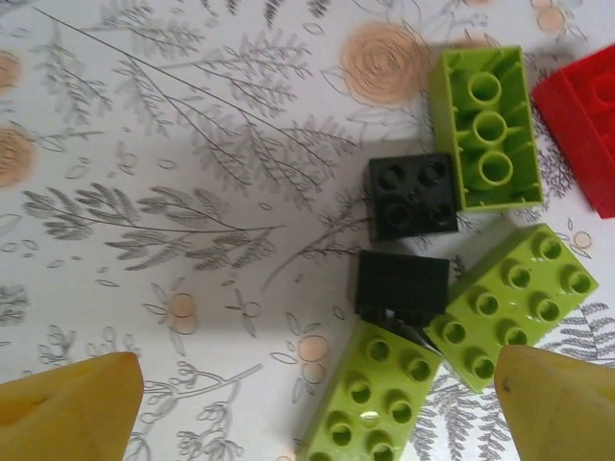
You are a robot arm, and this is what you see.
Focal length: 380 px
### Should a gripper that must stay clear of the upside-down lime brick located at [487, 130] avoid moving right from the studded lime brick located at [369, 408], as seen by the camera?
yes

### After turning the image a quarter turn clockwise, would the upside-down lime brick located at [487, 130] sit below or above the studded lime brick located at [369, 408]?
below

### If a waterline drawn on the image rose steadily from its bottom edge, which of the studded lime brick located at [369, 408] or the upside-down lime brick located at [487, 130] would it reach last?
the upside-down lime brick

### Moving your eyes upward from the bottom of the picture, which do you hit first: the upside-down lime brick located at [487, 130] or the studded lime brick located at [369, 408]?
the studded lime brick

